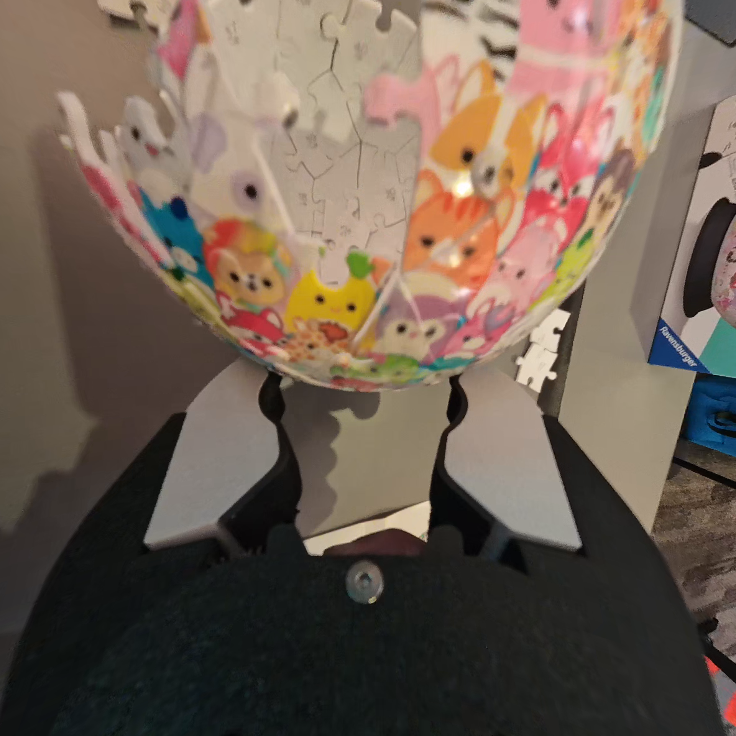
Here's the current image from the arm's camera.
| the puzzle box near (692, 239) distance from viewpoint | 0.231 metres. |
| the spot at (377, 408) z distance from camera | 0.187 metres. |
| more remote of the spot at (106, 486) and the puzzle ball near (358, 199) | The spot at (106, 486). |
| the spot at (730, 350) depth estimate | 0.210 metres. |
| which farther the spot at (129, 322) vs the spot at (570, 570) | The spot at (129, 322). |
